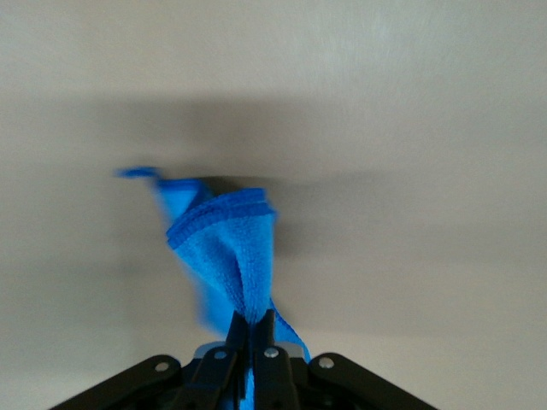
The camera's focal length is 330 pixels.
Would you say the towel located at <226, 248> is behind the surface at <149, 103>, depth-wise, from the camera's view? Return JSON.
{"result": false}
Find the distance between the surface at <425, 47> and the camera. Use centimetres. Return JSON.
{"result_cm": 21.2}
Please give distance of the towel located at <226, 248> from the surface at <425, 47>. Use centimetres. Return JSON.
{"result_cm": 18.4}
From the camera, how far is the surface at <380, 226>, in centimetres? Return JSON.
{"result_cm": 25.7}
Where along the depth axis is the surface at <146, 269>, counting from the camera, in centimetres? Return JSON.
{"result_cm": 27.7}
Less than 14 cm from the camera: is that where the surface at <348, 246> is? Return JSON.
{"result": false}
